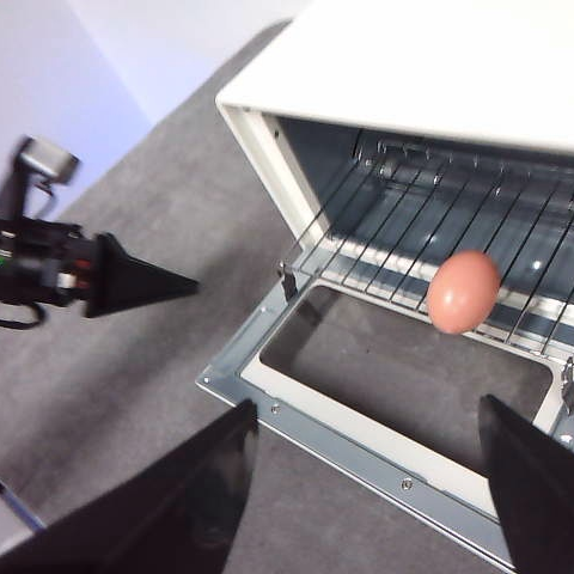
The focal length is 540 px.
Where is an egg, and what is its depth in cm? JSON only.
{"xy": [462, 292], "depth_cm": 35.4}
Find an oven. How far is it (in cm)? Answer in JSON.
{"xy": [513, 126], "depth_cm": 27.5}
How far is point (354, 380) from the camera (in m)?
0.453
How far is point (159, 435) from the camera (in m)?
0.478
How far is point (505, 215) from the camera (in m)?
0.469
